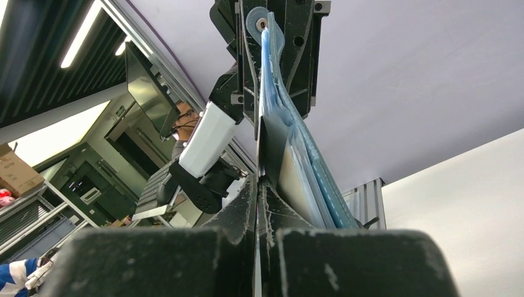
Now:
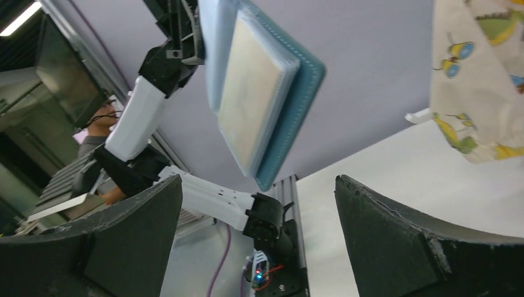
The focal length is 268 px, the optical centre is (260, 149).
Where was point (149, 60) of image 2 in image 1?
moved
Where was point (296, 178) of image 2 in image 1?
[382, 183]
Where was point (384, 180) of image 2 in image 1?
[508, 195]
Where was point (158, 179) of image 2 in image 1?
[227, 195]
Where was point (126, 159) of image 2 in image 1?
[197, 176]
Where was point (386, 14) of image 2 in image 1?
out of view
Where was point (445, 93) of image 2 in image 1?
out of view
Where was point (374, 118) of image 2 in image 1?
[489, 108]
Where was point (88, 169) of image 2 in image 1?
[168, 182]
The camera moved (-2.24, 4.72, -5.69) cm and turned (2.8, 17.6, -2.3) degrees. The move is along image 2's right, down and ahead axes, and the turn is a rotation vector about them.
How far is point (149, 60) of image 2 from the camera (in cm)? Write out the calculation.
Same point in image 1: it moved, so can't triangulate
Depth by eye ~ 38.5 cm
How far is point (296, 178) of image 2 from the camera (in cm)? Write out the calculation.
Same point in image 1: (382, 183)
Lens distortion: small
Corrected for the turn = (382, 183) rotated by (-2.8, -17.6, 2.3) degrees = (291, 196)
Disparity in y = 196 - 178 = 18 px
Pixels from centre = 196 - 149 = 47 px
Depth = (focal length * move down - pixels from centre * move ahead) / disparity = (268 * 4.72 - 47 * (-5.69)) / 18 = (1264.96 - (-267.43)) / 18 = 1532.39 / 18 = 85.1 cm
